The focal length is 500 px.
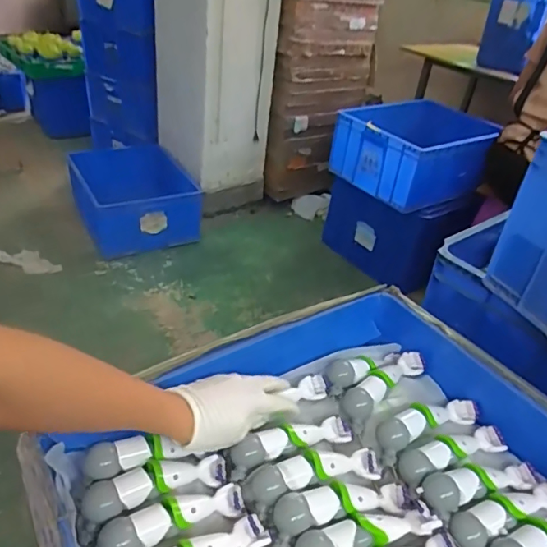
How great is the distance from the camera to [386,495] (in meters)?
0.50

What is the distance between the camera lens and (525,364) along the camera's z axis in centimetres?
76.7

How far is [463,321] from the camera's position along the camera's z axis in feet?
2.73

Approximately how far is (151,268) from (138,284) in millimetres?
88

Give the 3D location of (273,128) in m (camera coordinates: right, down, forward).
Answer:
(0.002, -0.624, 2.134)

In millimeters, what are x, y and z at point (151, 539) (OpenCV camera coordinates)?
(-107, 233, 435)

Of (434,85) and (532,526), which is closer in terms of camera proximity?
(532,526)

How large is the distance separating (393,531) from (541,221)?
42.9 centimetres

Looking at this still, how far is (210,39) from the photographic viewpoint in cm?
187.4

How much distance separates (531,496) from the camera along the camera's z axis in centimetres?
51.2

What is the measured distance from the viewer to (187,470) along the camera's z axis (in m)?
0.49

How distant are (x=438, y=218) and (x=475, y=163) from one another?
9.04 inches

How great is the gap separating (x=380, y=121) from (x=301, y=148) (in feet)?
1.53

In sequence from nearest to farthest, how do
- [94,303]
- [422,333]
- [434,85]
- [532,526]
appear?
[532,526]
[422,333]
[94,303]
[434,85]

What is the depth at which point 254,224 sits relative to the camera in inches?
85.46

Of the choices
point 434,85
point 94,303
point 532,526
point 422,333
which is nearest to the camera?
point 532,526

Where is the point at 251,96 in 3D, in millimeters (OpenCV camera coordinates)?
(-90, -734, 2056)

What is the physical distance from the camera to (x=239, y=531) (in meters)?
0.45

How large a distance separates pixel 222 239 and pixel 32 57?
1462mm

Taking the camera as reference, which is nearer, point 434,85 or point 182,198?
point 182,198

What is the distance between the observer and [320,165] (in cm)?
235.1

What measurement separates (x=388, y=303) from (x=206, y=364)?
10.94 inches

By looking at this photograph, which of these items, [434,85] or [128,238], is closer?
[128,238]
